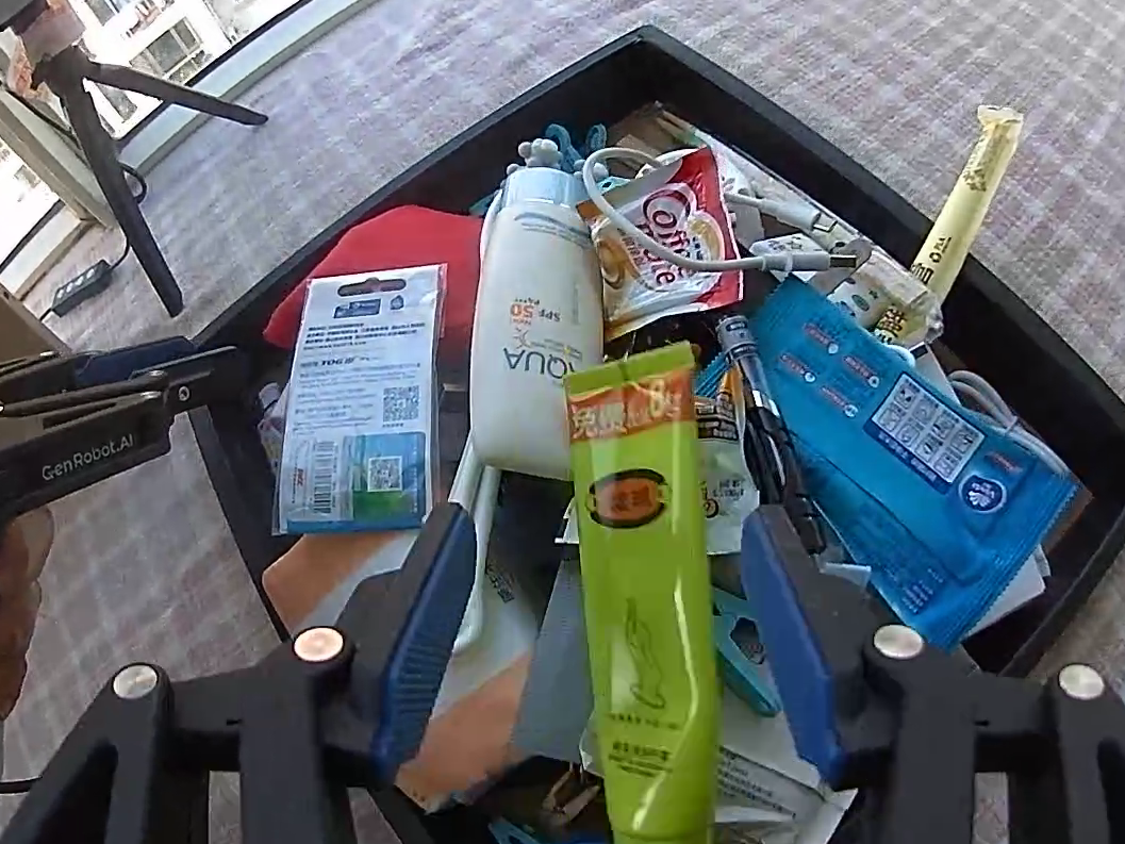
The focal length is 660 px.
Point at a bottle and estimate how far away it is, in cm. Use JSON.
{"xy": [542, 298], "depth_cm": 21.6}
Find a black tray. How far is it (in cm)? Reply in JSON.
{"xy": [997, 332], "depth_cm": 23.9}
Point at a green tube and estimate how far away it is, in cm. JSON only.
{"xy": [631, 409], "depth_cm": 17.9}
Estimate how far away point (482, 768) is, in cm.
17.3
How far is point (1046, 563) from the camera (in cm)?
20.5
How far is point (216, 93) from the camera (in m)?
0.448
